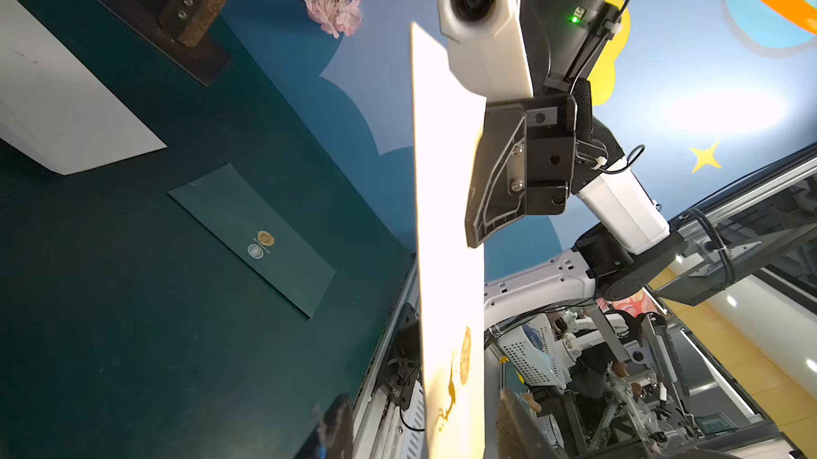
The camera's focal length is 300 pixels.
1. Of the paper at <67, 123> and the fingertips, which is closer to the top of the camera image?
the paper at <67, 123>
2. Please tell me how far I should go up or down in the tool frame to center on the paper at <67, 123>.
up 1.6 inches
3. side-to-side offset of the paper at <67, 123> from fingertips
left 13.8 inches
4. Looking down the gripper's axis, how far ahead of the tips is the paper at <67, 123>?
9.6 inches
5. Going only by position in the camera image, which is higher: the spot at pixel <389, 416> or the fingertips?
the fingertips
